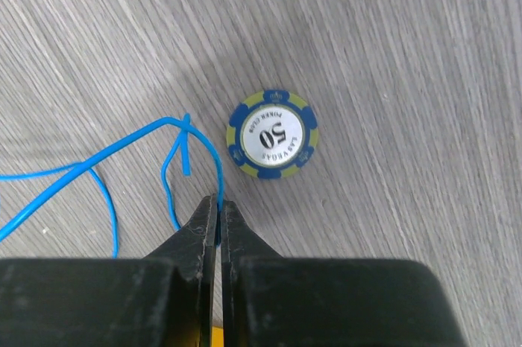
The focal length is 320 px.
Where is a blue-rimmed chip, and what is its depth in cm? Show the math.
Pixel: (272, 126)
Opposite edges: (227, 134), (318, 134)
Size in pixels = 318 − 227 = 91 px
Actual size ≈ 4.0 cm
Distance from the camera = focal length × actual size / size in pixels = 320 × 4.0 / 91 = 14.1 cm
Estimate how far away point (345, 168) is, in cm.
15.0
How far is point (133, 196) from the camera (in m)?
0.152
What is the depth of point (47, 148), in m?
0.142
